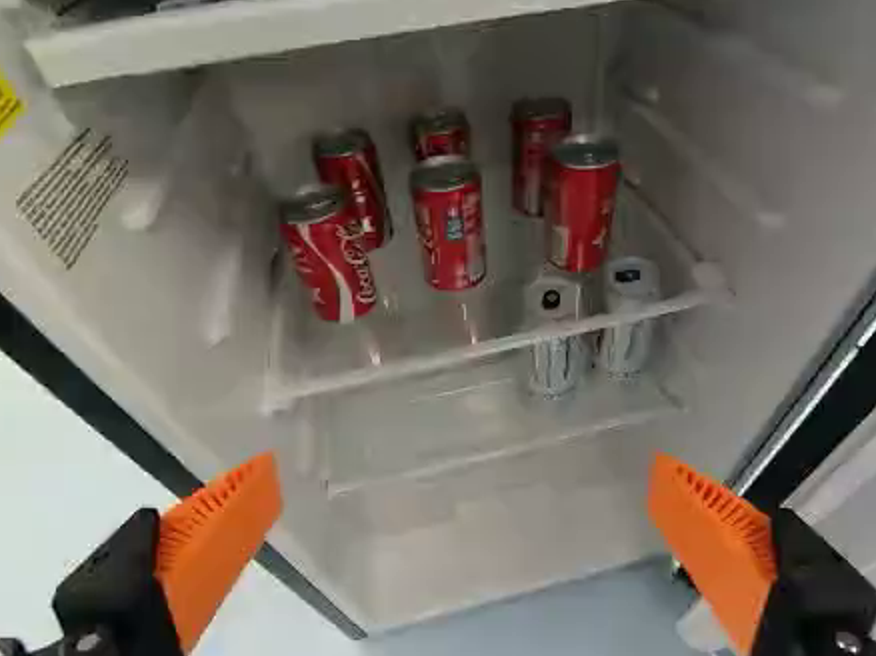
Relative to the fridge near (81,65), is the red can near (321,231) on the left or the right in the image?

Right

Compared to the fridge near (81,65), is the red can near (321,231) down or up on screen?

Down

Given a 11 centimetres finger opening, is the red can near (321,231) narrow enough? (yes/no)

Yes

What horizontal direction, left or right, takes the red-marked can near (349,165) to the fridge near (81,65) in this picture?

Left

